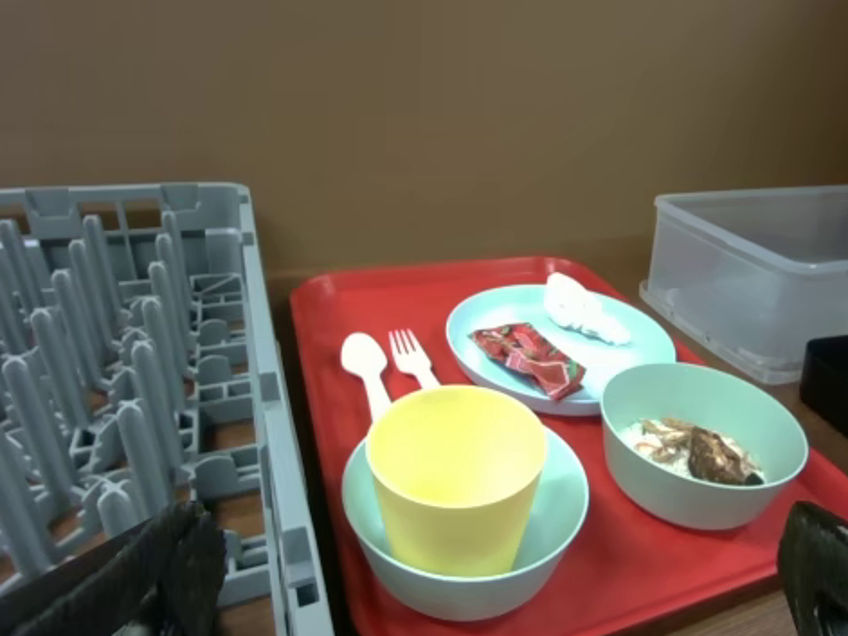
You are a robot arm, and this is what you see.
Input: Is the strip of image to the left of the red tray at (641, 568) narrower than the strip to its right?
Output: no
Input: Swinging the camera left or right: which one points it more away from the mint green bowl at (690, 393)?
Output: left
